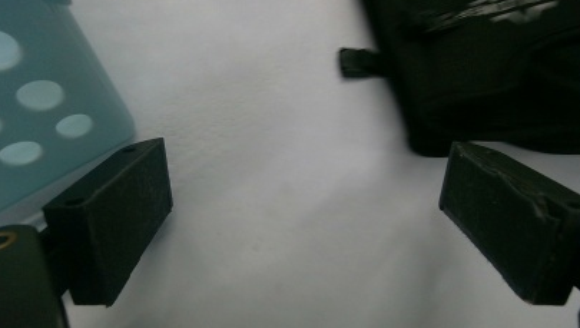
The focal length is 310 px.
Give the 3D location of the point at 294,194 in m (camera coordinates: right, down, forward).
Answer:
(0.001, 0.011, 0.111)

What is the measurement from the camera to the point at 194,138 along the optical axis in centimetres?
11.7

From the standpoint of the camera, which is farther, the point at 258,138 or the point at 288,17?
the point at 288,17

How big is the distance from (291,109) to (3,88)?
0.285 ft

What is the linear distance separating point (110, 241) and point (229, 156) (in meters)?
0.055

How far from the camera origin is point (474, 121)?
0.350 ft

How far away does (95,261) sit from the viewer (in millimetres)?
62

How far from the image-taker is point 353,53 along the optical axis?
5.52 inches

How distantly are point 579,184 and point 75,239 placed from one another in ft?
0.508

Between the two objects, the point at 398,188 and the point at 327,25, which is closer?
the point at 398,188

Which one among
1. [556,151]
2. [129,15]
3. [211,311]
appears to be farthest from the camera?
[129,15]

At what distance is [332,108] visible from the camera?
0.128m

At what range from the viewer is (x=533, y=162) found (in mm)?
114

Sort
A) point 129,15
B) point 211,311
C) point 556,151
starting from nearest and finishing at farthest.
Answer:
point 211,311 < point 556,151 < point 129,15

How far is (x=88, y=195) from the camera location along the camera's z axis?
62mm

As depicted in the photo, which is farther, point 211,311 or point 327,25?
point 327,25

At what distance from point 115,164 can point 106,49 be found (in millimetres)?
83

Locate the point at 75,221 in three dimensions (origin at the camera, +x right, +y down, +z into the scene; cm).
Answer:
(-4.2, 1.1, 5.9)

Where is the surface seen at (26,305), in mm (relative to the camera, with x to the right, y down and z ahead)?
(-41, 22, 48)

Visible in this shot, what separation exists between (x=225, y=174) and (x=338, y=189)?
0.041 meters

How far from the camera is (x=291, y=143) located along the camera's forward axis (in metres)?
0.119

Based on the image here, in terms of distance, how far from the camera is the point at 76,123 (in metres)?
0.089

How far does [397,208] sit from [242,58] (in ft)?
0.290
